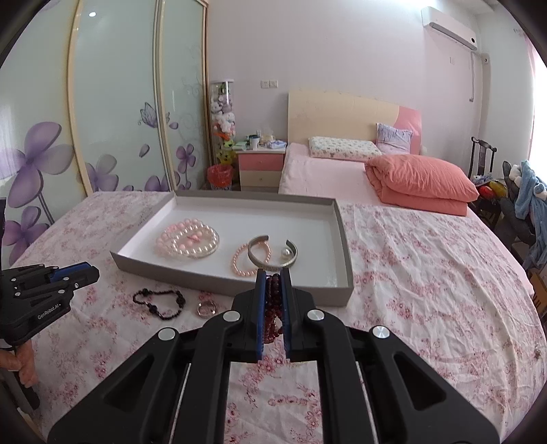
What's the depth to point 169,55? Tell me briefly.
In this image, the depth of point 169,55 is roughly 1139 millimeters.
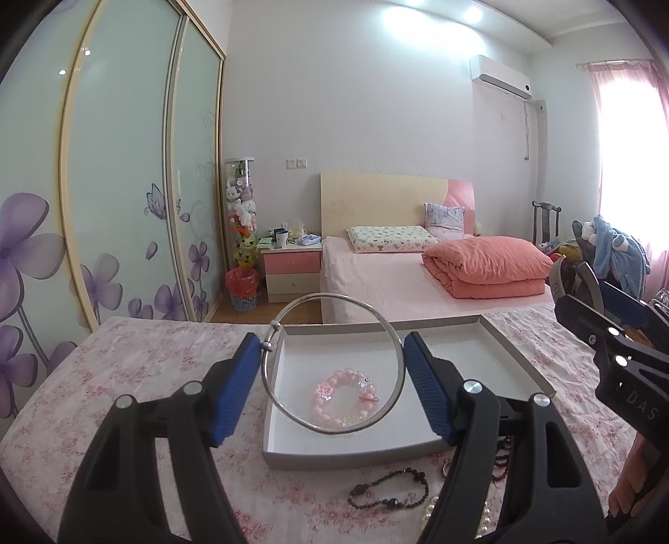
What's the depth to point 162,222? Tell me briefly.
In this image, the depth of point 162,222 is roughly 1163 millimeters.
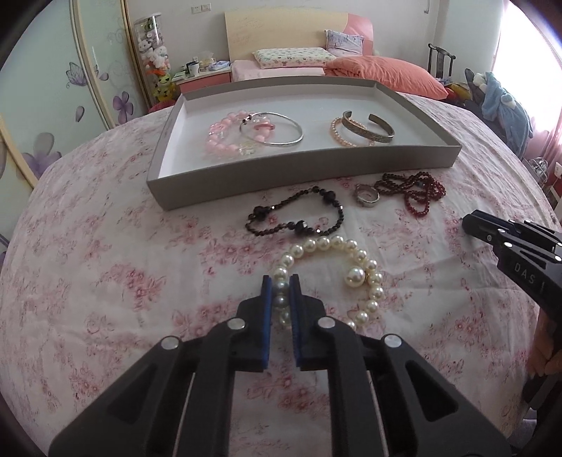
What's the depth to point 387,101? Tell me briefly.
In this image, the depth of point 387,101 is roughly 277 millimeters.
